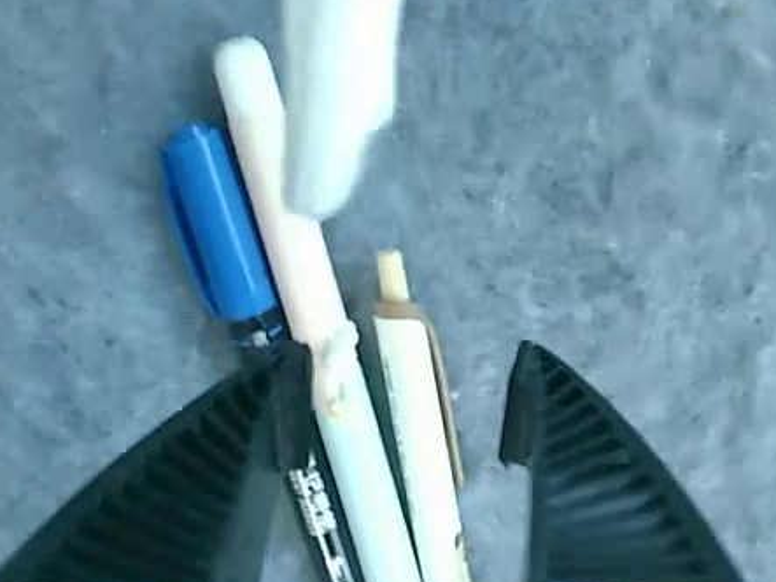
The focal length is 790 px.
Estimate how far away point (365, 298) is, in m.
0.174
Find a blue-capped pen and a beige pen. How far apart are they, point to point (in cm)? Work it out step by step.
Blue-capped pen: at (216, 221), depth ≈ 15.8 cm
Beige pen: at (417, 407), depth ≈ 17.1 cm
Difference in the image plane ≈ 5.8 cm
Depth difference = 17.1 - 15.8 = 1.3 cm
Total distance = √(difference in the image plane² + depth difference²) = √(5.8² + 1.3²) = 5.9 cm
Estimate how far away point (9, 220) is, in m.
0.163
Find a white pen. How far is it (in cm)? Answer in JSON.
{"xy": [289, 232], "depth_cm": 16.1}
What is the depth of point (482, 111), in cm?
17.1
